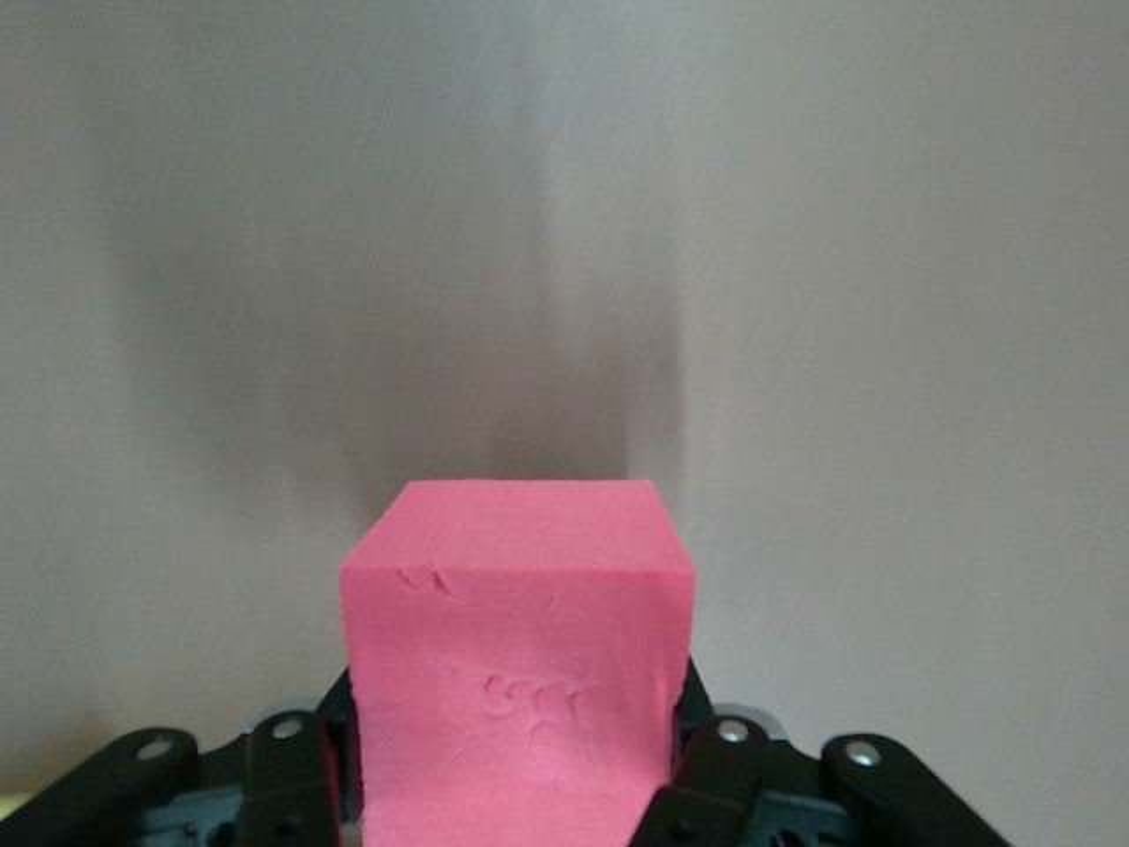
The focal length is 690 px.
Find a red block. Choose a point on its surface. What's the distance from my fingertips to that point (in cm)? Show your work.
Where the fingertips would meet: pixel (527, 689), depth: about 16.4 cm
Red block: pixel (519, 613), depth: about 11.4 cm
Forward = object depth - fingertip depth = 11.4 - 16.4 = -5.0 cm
Right of the fingertips: about 0.2 cm
Down from the fingertips: about -3.2 cm
Total distance = sqrt(forward^2 + right^2 + down^2) = sqrt((-5.0)^2 + 0.2^2 + (-3.2)^2) = 5.9 cm
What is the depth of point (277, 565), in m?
0.191
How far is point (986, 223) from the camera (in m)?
0.188
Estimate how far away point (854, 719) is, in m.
0.212
